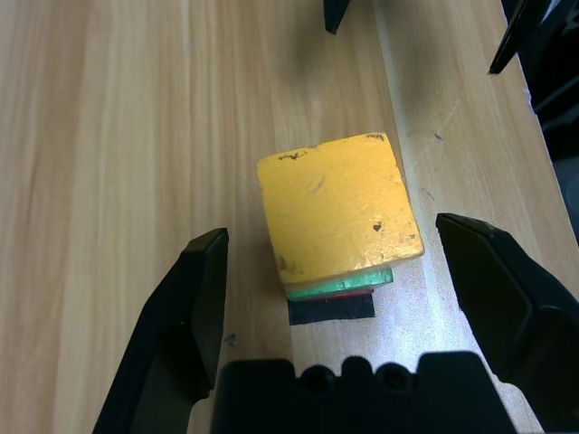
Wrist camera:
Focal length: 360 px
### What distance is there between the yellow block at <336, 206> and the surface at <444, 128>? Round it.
6 inches

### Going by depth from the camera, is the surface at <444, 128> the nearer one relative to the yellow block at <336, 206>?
no

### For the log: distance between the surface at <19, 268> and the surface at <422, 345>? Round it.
10 inches

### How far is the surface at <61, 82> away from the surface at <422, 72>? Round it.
10 inches

